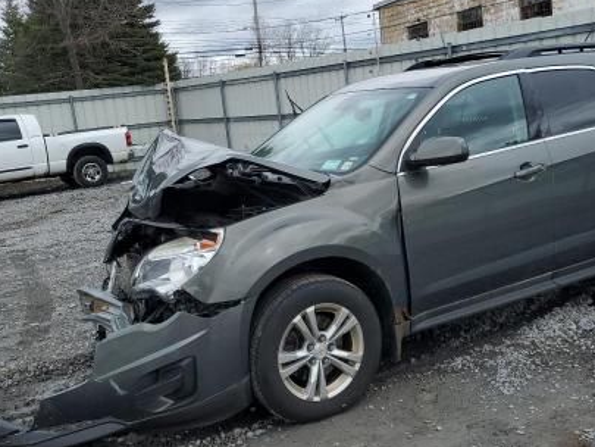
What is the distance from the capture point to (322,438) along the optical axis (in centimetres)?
372

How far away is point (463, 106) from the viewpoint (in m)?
4.48

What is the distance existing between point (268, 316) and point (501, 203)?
1606mm

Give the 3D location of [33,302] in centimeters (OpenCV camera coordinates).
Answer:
(-245, 73, 719)

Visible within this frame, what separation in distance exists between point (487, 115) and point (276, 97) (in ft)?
45.0

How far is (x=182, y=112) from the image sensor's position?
23.2 m

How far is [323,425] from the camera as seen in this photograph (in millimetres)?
3853

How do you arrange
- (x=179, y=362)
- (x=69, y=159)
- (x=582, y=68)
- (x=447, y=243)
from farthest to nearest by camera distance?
1. (x=69, y=159)
2. (x=582, y=68)
3. (x=447, y=243)
4. (x=179, y=362)

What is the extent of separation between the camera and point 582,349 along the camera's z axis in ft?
14.8

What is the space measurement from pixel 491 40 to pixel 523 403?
30.7 feet

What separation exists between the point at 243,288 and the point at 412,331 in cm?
109

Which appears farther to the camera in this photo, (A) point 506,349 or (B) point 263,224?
(A) point 506,349

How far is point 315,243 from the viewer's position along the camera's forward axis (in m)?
3.78

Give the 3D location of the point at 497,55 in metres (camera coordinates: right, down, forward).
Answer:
(1.35, -1.14, 5.09)

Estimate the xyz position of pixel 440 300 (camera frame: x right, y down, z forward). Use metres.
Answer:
(0.80, 0.43, 4.22)

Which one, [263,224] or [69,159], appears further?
[69,159]

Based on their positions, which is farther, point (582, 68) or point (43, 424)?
point (582, 68)

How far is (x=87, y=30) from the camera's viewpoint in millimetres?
31600

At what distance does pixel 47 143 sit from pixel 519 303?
45.8 feet

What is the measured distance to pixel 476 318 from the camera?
5.12 m

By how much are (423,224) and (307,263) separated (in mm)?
716

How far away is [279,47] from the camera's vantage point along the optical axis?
5249 centimetres

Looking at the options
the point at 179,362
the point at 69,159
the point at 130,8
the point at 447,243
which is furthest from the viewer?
the point at 130,8
